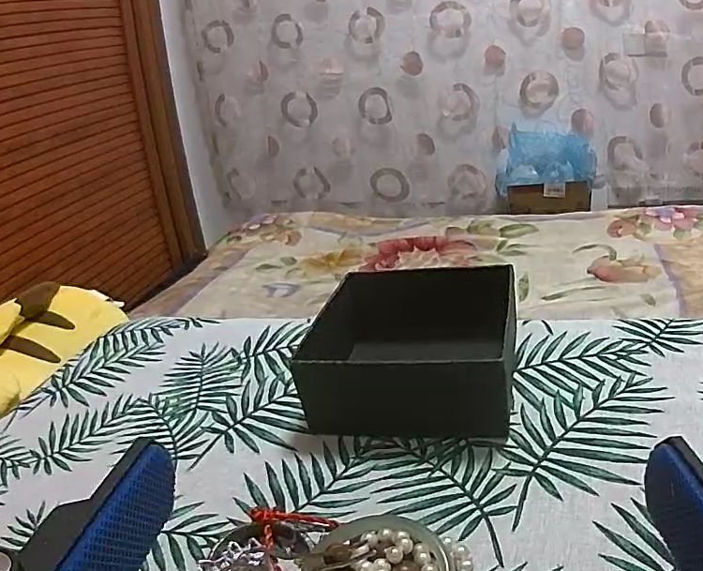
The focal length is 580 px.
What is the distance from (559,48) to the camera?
1.92 metres

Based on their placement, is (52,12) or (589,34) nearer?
(52,12)

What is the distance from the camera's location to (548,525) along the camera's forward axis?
0.845 feet

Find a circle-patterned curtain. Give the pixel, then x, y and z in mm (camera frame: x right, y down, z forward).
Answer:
(461, 18), at (393, -1000, 1969)

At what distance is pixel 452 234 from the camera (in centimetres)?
144.6

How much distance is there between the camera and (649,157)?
194.4 centimetres

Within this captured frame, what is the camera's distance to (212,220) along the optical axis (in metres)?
2.60

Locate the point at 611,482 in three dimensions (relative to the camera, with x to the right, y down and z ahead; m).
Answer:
(0.136, 0.106, 0.272)

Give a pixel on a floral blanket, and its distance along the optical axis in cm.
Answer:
(461, 241), 139.8 cm

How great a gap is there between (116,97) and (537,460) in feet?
4.35

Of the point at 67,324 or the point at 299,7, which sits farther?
the point at 299,7

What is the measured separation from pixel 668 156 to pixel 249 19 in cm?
174.4

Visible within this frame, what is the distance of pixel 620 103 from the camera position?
191.7 cm

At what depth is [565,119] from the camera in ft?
6.63

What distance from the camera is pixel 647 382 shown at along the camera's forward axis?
1.113ft

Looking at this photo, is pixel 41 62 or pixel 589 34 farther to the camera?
pixel 589 34

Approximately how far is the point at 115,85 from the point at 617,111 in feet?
5.62

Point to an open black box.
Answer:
[413, 358]

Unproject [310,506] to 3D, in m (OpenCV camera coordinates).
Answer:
(-0.024, 0.122, 0.304)

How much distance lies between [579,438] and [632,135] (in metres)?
1.98
